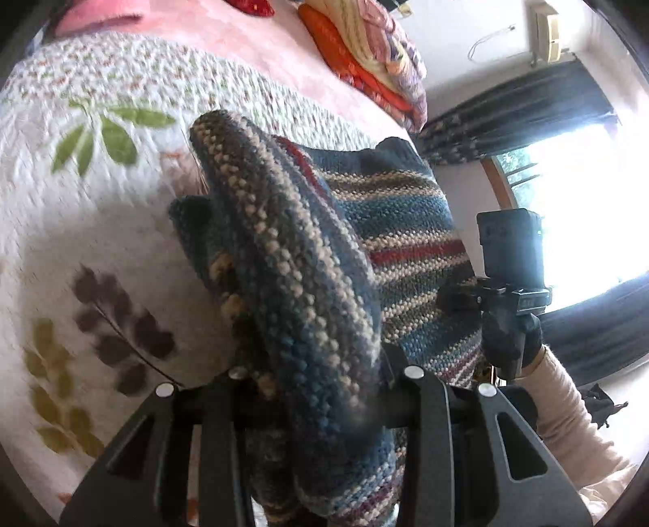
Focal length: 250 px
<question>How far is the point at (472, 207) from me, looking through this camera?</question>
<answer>85.9 in</answer>
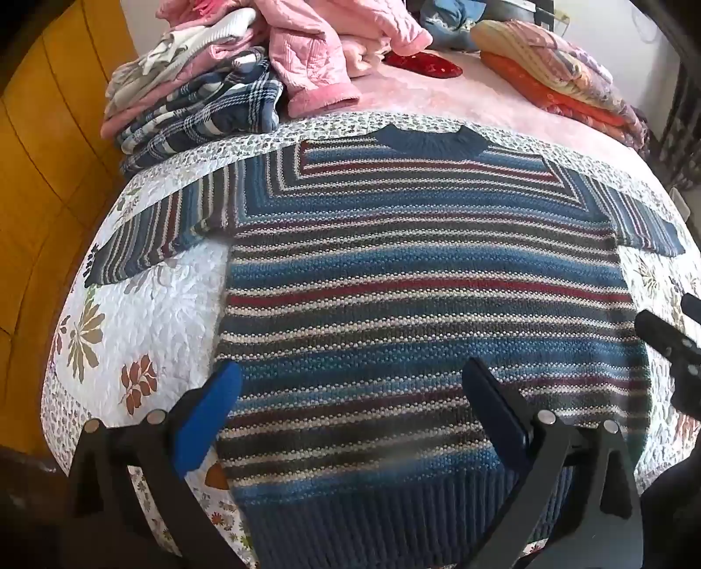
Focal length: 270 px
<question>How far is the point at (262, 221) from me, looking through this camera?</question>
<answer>11.7 in</answer>
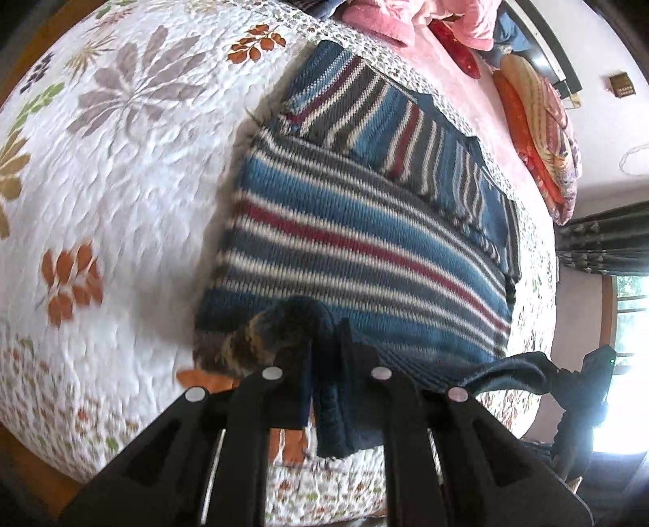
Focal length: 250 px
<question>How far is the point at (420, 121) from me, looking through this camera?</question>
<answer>11.2 in</answer>
